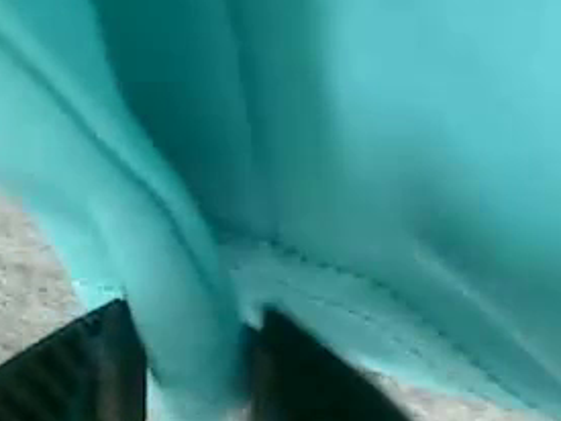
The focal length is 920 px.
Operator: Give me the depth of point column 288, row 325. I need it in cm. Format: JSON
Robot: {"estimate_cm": 12.1}
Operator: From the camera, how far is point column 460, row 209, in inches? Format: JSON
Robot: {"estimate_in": 4.1}
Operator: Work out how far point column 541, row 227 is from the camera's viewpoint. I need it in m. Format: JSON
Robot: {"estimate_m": 0.104}
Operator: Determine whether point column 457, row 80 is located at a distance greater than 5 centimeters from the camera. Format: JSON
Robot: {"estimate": true}
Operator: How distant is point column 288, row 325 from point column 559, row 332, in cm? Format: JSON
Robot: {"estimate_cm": 3.3}
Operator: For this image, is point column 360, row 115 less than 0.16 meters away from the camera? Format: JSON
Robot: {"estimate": true}
